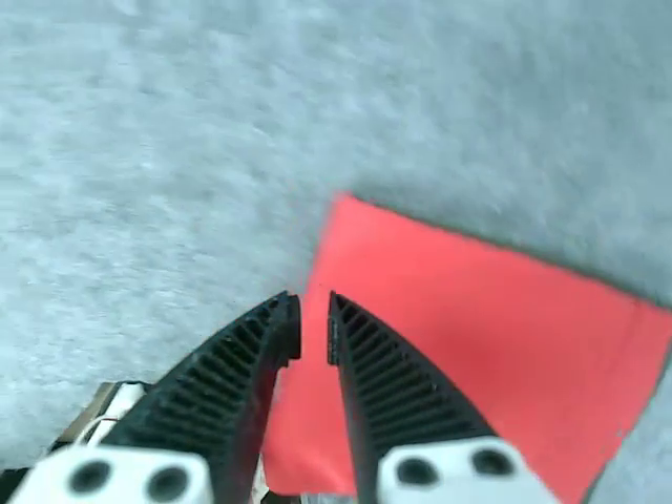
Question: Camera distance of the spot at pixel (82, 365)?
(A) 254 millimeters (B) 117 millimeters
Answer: (A)

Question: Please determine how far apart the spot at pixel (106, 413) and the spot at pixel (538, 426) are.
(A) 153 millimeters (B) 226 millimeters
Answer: (B)

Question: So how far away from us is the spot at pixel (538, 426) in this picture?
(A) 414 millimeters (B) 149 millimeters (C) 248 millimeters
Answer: (C)

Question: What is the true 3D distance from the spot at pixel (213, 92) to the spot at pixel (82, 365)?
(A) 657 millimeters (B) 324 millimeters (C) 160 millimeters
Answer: (C)

